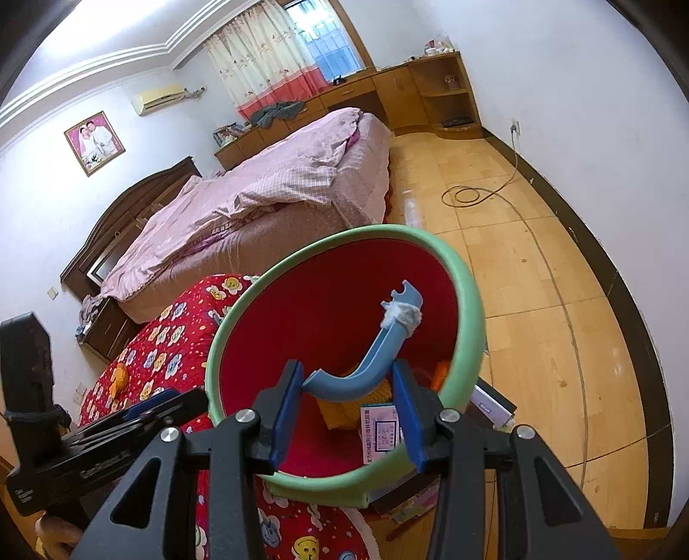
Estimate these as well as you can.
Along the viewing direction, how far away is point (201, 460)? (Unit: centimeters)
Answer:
6.2cm
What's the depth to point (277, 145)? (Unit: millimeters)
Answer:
1905mm
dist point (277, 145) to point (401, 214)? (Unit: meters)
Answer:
1.316m
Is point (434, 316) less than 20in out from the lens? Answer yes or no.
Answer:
yes
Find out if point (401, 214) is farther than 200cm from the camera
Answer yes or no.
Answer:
no
